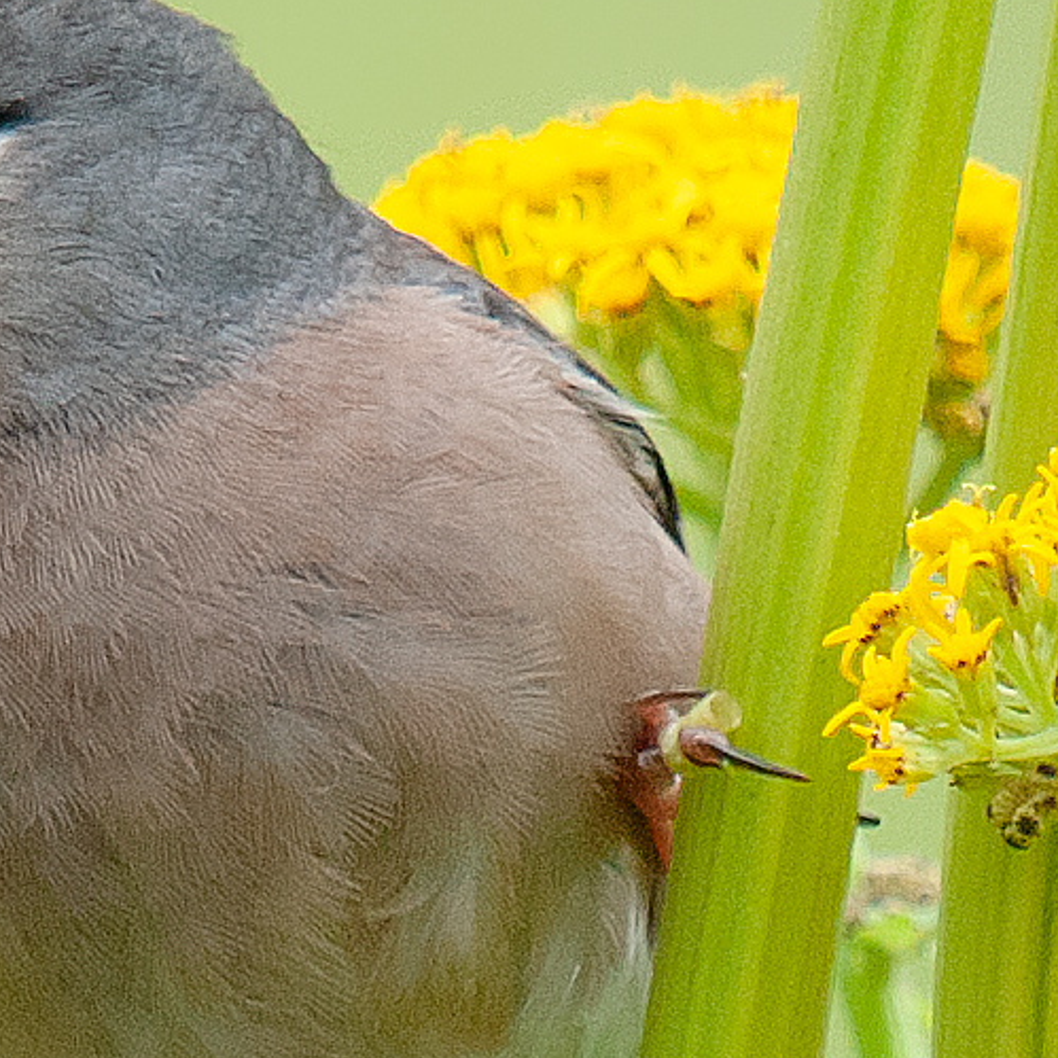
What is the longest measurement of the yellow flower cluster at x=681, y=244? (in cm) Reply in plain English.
It measures roughly 3.6cm.
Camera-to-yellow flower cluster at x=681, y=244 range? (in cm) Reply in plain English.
30.8cm or so.
